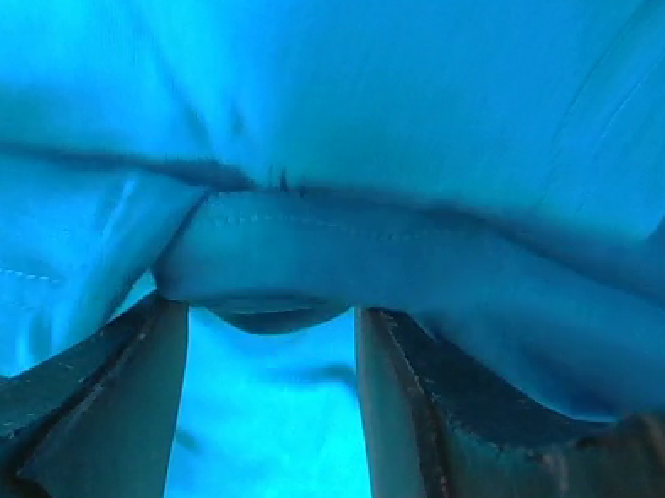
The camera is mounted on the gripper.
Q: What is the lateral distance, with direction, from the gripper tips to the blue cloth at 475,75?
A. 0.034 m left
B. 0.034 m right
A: B.
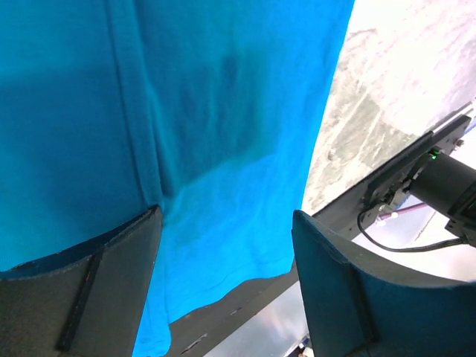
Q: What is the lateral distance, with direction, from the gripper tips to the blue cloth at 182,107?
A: 0.017 m left
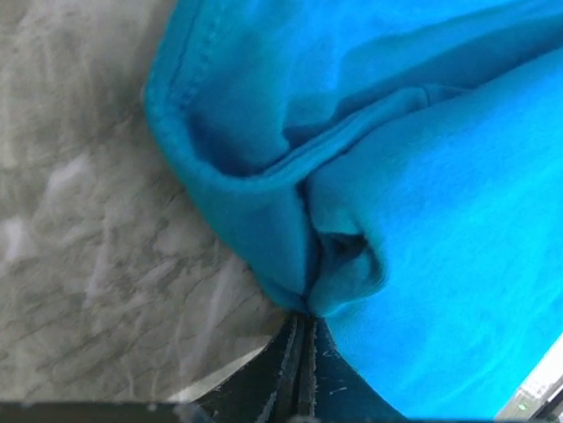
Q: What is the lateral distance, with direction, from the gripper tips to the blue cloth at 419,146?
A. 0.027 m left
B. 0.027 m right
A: B.
